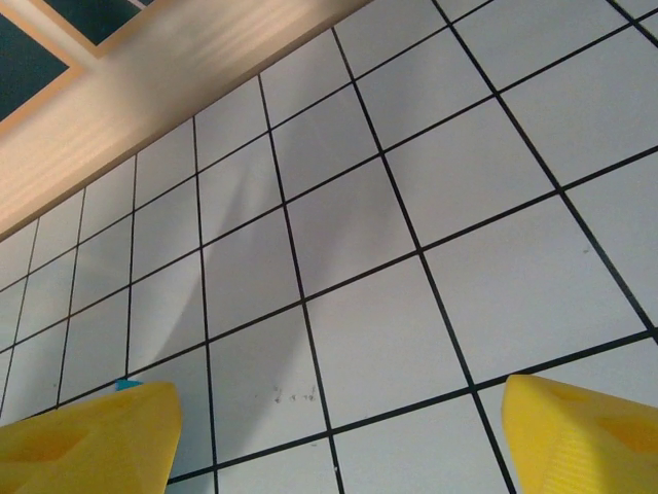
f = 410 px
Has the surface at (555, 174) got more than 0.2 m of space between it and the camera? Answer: yes
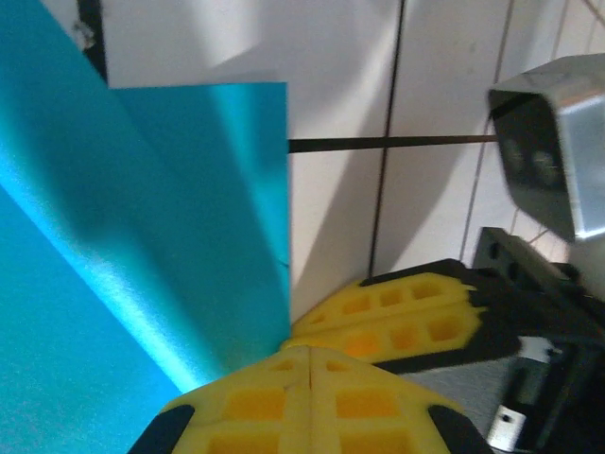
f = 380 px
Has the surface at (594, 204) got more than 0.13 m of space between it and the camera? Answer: no
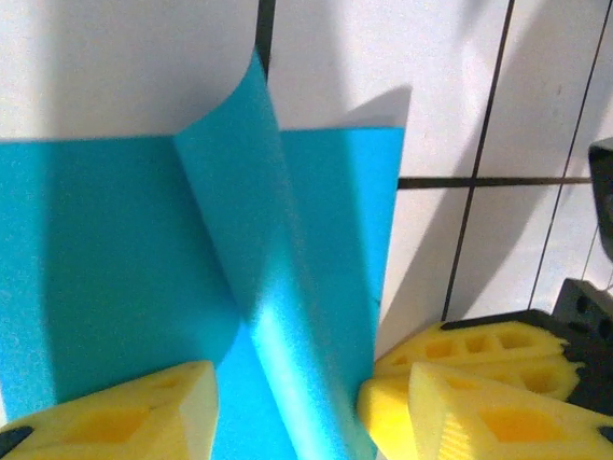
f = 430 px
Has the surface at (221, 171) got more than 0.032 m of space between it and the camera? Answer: yes
